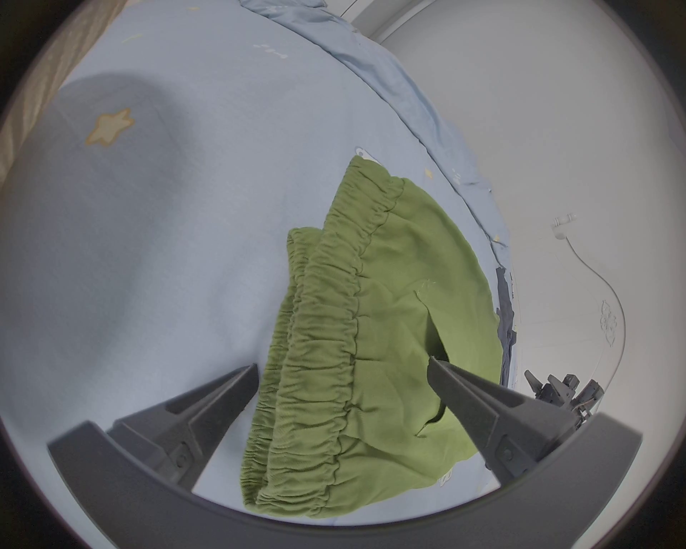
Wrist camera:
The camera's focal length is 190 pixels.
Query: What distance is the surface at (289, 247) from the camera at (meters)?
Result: 0.105 m
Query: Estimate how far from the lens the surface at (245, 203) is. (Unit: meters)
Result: 0.096 m
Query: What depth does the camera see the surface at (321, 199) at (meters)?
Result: 0.131 m
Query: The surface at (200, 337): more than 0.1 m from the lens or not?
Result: No
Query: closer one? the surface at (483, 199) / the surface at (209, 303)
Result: The surface at (209, 303)
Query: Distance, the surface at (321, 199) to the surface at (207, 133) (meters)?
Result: 0.093 m
